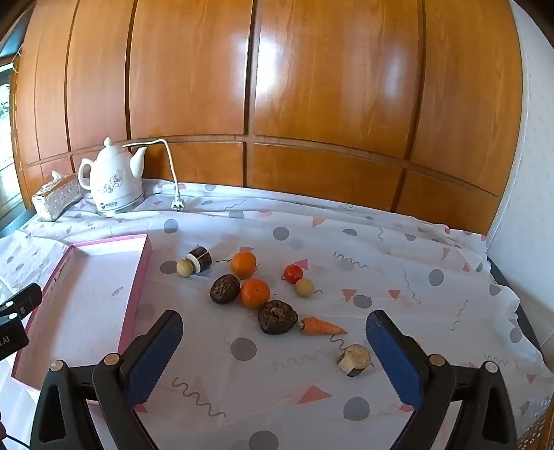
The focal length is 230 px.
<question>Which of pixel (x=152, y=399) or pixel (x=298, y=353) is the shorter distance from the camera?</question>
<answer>Pixel (x=152, y=399)</answer>
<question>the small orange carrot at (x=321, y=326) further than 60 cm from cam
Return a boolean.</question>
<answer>False</answer>
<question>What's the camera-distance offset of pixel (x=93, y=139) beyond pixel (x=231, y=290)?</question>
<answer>28 cm</answer>
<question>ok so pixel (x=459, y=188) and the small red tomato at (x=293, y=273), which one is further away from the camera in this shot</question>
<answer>Pixel (x=459, y=188)</answer>
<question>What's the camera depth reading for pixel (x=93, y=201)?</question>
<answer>54 cm</answer>
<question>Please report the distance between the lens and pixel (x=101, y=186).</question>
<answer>43 cm</answer>
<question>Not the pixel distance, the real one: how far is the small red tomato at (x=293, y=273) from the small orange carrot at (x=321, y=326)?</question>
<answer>10 cm</answer>
